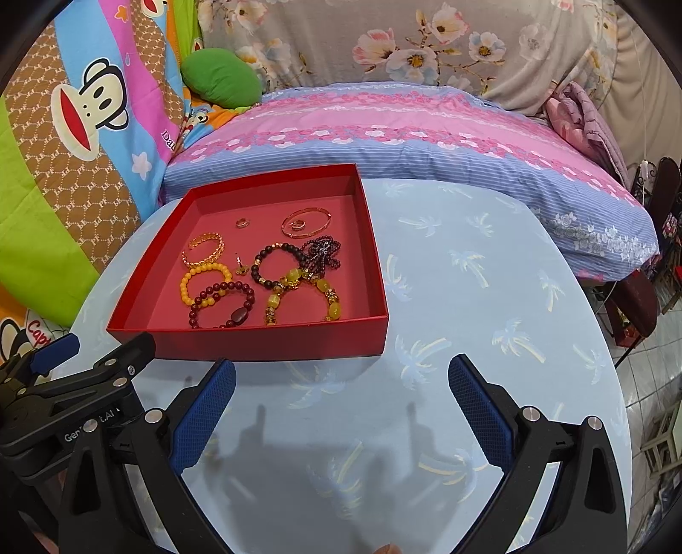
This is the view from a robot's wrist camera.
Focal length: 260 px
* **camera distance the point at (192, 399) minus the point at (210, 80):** -21 inches
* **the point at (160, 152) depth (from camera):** 17 inches
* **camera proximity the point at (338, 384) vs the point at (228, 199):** The point at (338, 384)
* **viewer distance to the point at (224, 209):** 14 inches
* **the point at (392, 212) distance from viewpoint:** 12 inches
